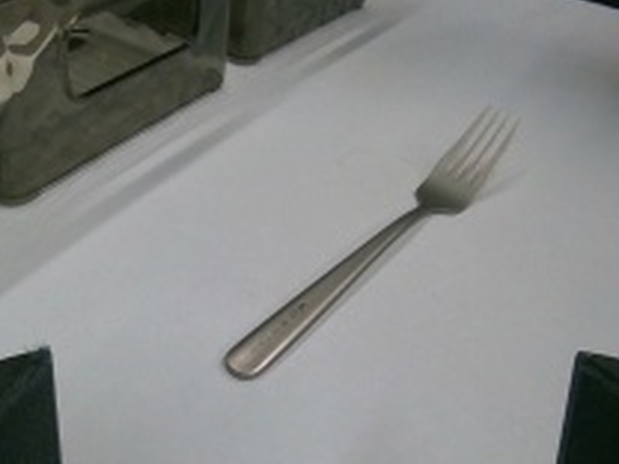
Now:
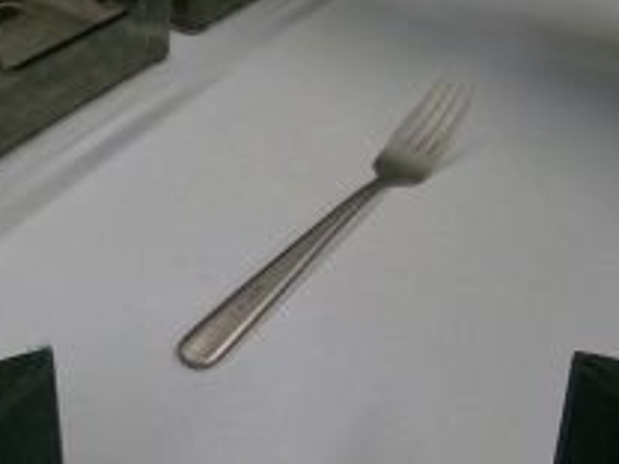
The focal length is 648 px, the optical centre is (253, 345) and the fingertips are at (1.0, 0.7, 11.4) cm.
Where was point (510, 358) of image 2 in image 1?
[541, 381]
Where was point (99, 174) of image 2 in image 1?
[155, 194]
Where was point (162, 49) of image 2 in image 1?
[217, 79]
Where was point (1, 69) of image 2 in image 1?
[71, 96]
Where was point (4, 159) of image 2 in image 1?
[69, 177]
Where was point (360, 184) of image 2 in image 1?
[403, 211]
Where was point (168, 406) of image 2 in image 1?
[213, 413]
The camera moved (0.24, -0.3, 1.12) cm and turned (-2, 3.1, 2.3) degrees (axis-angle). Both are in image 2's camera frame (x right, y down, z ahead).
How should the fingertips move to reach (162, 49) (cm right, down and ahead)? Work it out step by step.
Match in image 1: (217, 79)
Lens distortion: small
With the camera's turn undone = (217, 79) rotated by (2, -3.1, -2.3) degrees = (170, 53)
Shift in x = 170 - 162 = 8 px, too small to triangulate
Depth by eye: about 31.1 cm
Right of the camera = (x - centre x) * depth / focal length = (162 - 253) * 31.1 / 648 = -4.4 cm
Down from the camera = (y - centre y) * depth / focal length = (49 - 345) * 31.1 / 648 = -14.2 cm
From the fingertips = (right, down, depth) - fingertips = (-4.4, -14.2, 31.1) - (1.0, 0.7, 11.4) = (-5.4, -14.9, 19.7) cm
Between the fingers? no
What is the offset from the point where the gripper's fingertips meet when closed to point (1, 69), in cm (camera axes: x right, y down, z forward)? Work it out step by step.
Match in image 1: (71, 96)
Lens distortion: small, but the point shifts too little to triangulate reliably
Depth by eye: about 22.7 cm
Right of the camera: about -8.9 cm
Down from the camera: about -9.8 cm
From the fingertips = (right, down, depth) - fingertips = (-8.9, -9.8, 22.7) - (1.0, 0.7, 11.4) = (-9.9, -10.5, 11.3) cm
Between the fingers? no
